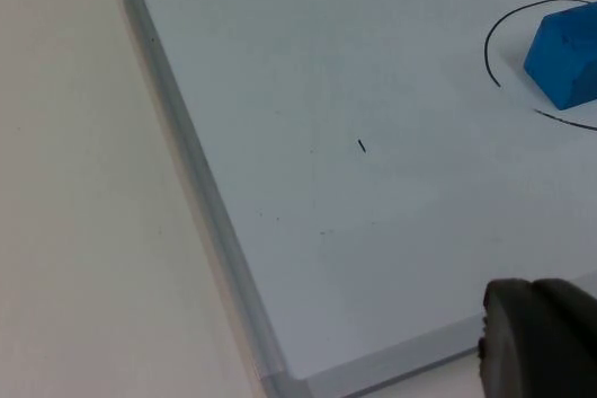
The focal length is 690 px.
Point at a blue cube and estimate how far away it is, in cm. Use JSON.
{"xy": [571, 56], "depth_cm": 47.7}
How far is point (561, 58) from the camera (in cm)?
48.7
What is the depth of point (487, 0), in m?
0.585
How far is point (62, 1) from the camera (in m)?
0.593
